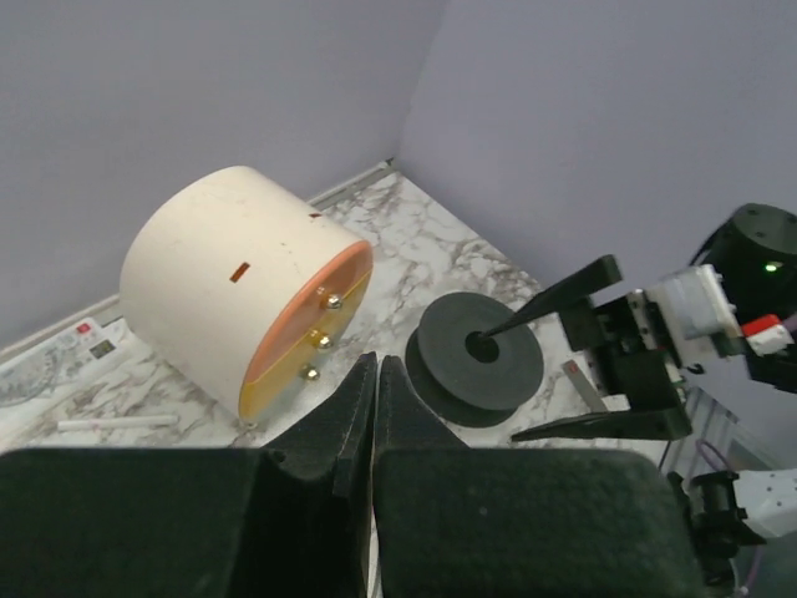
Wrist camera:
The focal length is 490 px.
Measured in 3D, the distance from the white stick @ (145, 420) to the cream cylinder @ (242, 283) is 257 millimetres.
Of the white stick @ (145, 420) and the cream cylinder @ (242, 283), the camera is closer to the cream cylinder.
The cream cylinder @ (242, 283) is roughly 225 millimetres across.
